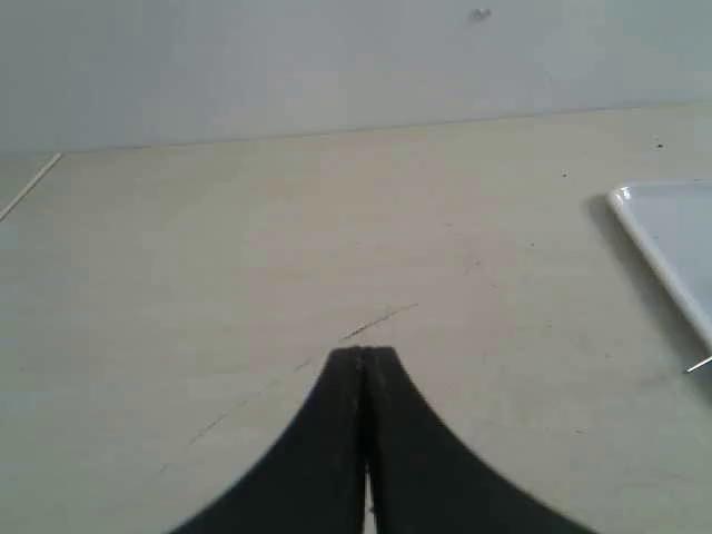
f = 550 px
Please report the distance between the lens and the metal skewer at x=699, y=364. 33.4 centimeters.
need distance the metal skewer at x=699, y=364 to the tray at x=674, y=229 15.0 centimeters.
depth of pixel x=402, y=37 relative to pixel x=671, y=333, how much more 24.8 centimeters.
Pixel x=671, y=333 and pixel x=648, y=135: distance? 31.8 centimeters.
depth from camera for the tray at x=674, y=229 44.7 centimeters.
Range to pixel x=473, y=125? 65.8 centimeters.
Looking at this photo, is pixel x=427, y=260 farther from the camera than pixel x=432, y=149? No.
